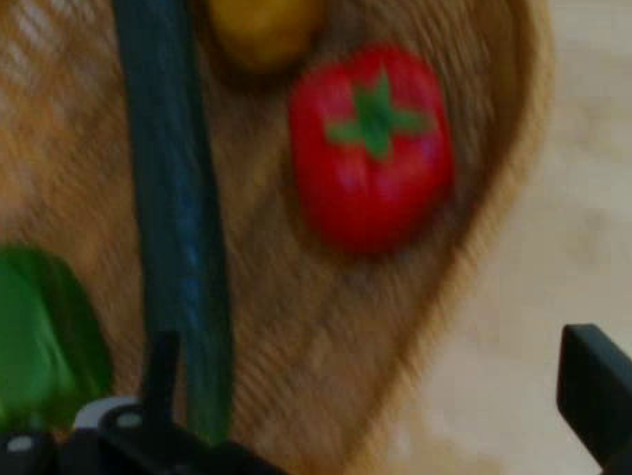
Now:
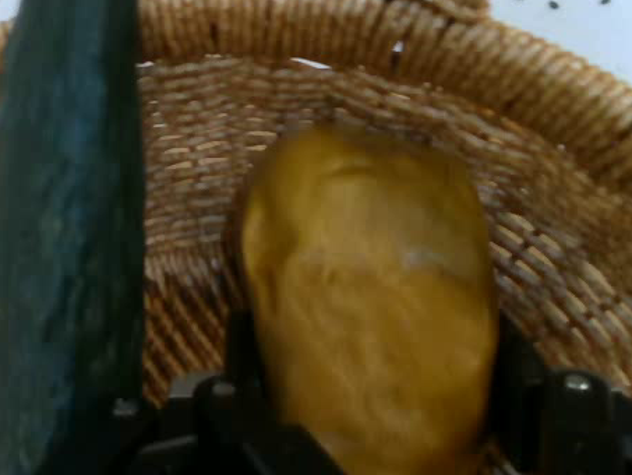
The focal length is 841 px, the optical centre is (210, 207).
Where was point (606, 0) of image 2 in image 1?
out of view
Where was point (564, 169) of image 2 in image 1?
out of view
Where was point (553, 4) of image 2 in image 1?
out of view
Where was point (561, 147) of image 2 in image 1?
out of view
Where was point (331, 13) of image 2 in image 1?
out of view
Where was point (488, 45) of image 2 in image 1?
out of view
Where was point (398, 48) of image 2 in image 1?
out of view
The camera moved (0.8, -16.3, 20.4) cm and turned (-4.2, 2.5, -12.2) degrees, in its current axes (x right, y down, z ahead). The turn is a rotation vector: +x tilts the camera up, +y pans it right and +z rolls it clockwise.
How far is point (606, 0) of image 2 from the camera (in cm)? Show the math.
Same point in image 1: out of view, so can't triangulate
Depth by eye ≈ 26.1 cm
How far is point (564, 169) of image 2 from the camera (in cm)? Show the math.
Same point in image 1: out of view, so can't triangulate
Depth by eye ≈ 18.0 cm
